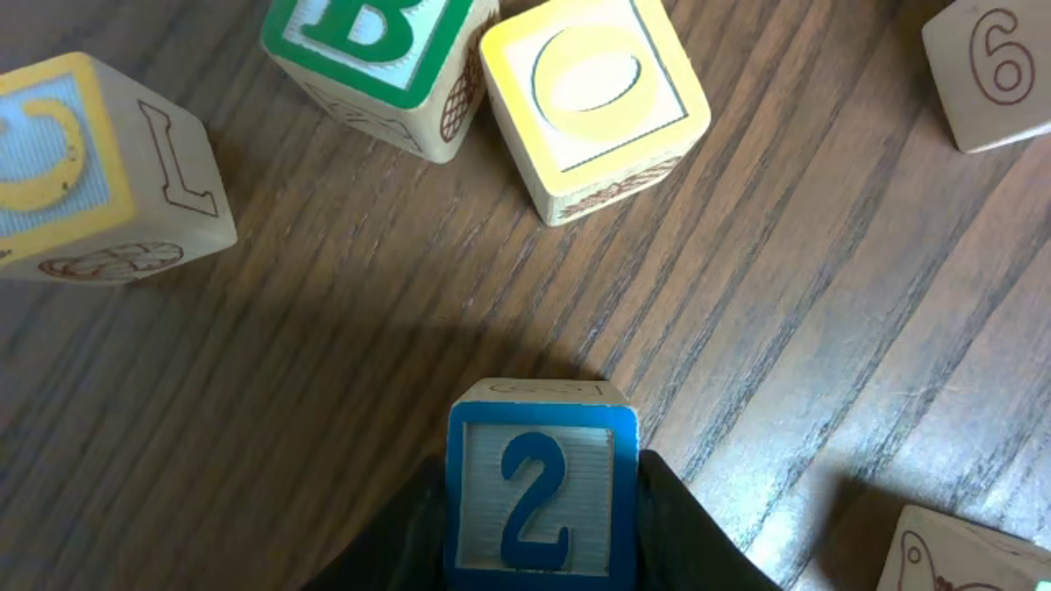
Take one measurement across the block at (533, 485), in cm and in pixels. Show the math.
Real size ≈ 2.9 cm
Edges: (447, 484), (634, 487)
Apparent size = √((634 - 447)² + (487 - 484)²) = 187 px
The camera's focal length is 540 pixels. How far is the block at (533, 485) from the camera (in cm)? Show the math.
Distance from the camera = focal length · real size / apparent size = 540 · 2.9 / 187 = 8.4 cm
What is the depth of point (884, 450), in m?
0.11
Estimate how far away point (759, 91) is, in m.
0.11
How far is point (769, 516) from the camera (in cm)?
11.0
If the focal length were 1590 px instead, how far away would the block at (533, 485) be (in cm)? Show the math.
Distance from the camera = focal length · real size / apparent size = 1590 · 2.9 / 187 = 24.7 cm
